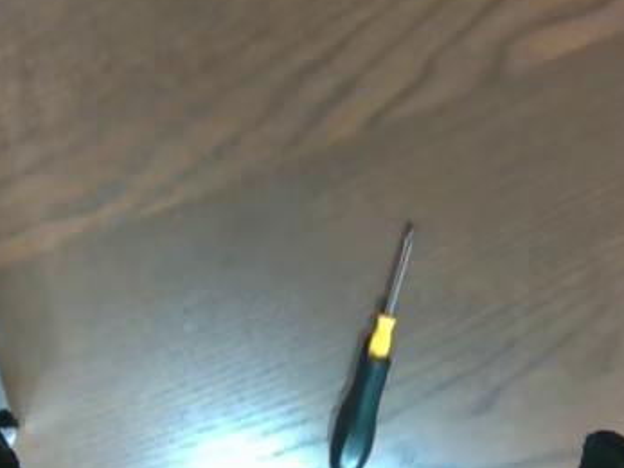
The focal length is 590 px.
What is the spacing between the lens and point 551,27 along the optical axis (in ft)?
1.05

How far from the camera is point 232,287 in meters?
0.34

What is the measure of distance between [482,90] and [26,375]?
31.7cm

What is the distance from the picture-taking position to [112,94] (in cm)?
33.3

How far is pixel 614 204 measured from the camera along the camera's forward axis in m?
0.33

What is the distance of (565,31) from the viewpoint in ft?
1.05

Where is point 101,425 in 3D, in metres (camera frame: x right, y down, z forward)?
(-0.130, 0.119, 0.351)

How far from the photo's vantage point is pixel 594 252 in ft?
1.09

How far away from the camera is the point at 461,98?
1.071 feet

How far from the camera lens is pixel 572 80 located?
324 millimetres

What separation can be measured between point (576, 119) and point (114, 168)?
260 mm

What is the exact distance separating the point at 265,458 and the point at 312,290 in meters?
0.11

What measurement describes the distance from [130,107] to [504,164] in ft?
0.70

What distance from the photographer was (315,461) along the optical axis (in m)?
0.35

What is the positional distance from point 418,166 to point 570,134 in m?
0.08

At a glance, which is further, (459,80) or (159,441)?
(159,441)

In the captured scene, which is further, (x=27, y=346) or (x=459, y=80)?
(x=27, y=346)

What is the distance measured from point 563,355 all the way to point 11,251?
0.33 metres

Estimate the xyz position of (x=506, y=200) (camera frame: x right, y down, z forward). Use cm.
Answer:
(10.8, -1.8, 33.0)

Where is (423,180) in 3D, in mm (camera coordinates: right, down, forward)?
(62, -29, 331)
